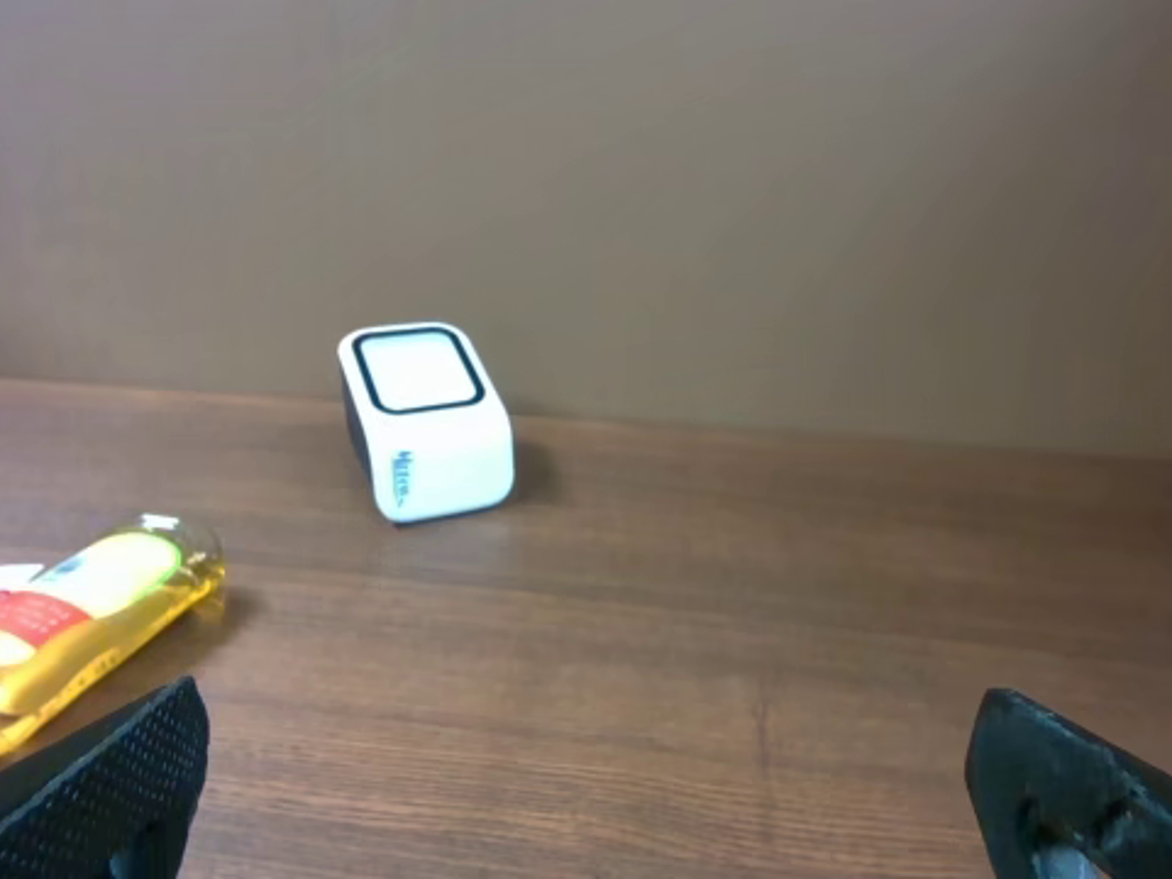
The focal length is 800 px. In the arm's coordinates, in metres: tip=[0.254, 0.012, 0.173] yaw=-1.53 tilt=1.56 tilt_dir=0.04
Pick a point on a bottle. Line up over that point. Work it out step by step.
Bottle: pixel (13, 650)
Spot straight below the gripper: below the picture
Offset right in the picture ≈ -0.220 m
Offset up in the picture ≈ 0.169 m
Picture right, in the arm's axes = (cos(yaw), sin(yaw)) = (cos(-1.53), sin(-1.53)) = (0.041, -0.999)
Picture up, in the arm's axes = (-sin(yaw), cos(yaw)) = (0.999, 0.041)
Move = offset right × picture right + offset up × picture up = -0.220 × (0.041, -0.999) + 0.169 × (0.999, 0.041) = (0.160, 0.227) m
Target = tip + move = (0.254, 0.012) + (0.160, 0.227) = (0.414, 0.239) m
Distance to move = √(0.160² + 0.227²) = 0.278 m
Lined up before moving (within 0.02 m)? 0.278 ≥ 0.02, so no
